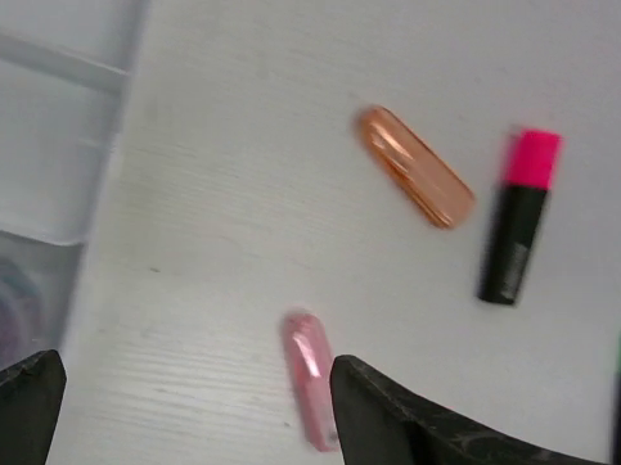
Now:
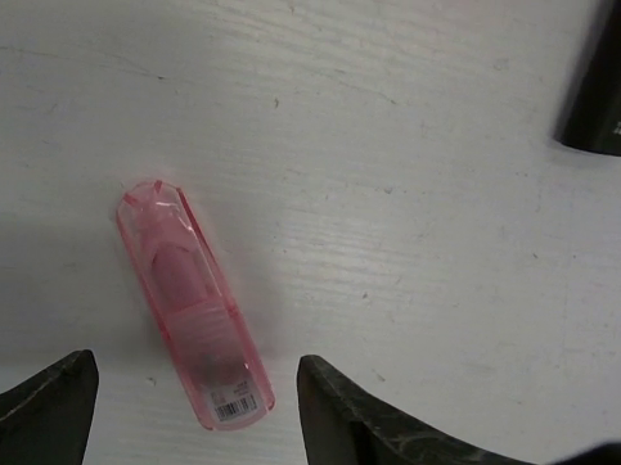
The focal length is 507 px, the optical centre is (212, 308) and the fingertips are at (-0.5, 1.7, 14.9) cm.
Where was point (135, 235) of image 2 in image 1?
[292, 340]
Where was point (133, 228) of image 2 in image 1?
[291, 336]
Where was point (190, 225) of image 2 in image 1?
[320, 339]
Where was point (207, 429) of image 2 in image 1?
[319, 451]
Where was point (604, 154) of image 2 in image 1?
[501, 303]
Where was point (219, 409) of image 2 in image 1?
[327, 439]
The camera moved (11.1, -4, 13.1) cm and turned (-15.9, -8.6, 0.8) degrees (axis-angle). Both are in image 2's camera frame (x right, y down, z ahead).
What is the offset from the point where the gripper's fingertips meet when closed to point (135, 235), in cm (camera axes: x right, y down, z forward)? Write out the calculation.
Match in image 1: (292, 340)
Lens distortion: small
Corrected for the turn = (292, 340) rotated by (15.9, 8.6, -0.8) degrees = (375, 194)
Disparity in x = 375 - 135 = 240 px
Pixels from centre = 375 - 212 = 163 px
Depth = (focal length · move right - pixels from centre · move ahead) / disparity = (507 · 11.1 - 163 · 13.1) / 240 = (5627.7 - 2135.3) / 240 = 3492.4 / 240 = 14.6 cm
Right of the camera = (x - centre x) · depth / focal length = (135 - 212) · 14.6 / 507 = -2.2 cm
Down from the camera = (y - centre y) · depth / focal length = (235 - 308) · 14.6 / 507 = -2.1 cm
Offset = (right, down, depth) - fingertips = (-2.2, -2.1, 14.6) - (-0.5, 1.7, 14.9) = (-1.7, -3.8, -0.3) cm
Is that point where the fingertips would close? no
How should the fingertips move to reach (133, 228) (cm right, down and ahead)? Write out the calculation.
Match in image 1: (291, 336)
Lens distortion: small
Corrected for the turn = (291, 336) rotated by (15.9, 8.6, -0.8) degrees = (374, 190)
Disparity in x = 374 - 133 = 241 px
Pixels from centre = 374 - 212 = 162 px
Depth = (focal length · move right - pixels from centre · move ahead) / disparity = (507 · 11.1 - 162 · 13.1) / 241 = (5627.7 - 2122.2) / 241 = 3505.5 / 241 = 14.5 cm
Right of the camera = (x - centre x) · depth / focal length = (133 - 212) · 14.5 / 507 = -2.3 cm
Down from the camera = (y - centre y) · depth / focal length = (228 - 308) · 14.5 / 507 = -2.3 cm
Offset = (right, down, depth) - fingertips = (-2.3, -2.3, 14.5) - (-0.5, 1.7, 14.9) = (-1.8, -4.0, -0.4) cm
Is that point where the fingertips would close? no
